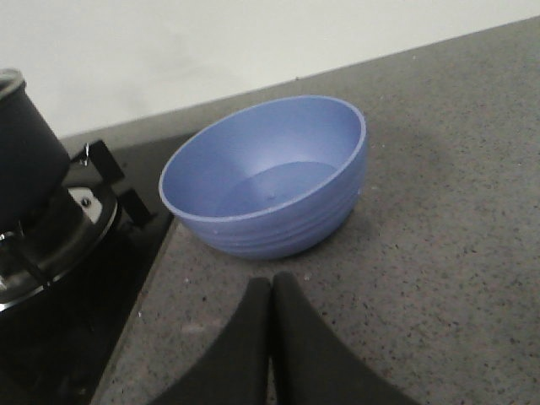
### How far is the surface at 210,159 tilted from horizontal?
72°

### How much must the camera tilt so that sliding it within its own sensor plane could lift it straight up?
36°

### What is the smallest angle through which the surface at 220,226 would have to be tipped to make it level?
80°

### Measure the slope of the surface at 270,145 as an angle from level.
75°

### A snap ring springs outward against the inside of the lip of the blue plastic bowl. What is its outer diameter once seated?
5 inches

